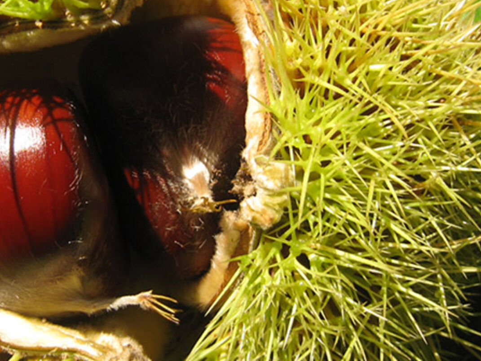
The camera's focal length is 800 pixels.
Please estimate the real-world length of the glossy brown chestnut @ (169, 131), taking its longest visible dimension.

1.1 inches

What's the camera's distance to the glossy brown chestnut @ (169, 131)?

3.5 inches

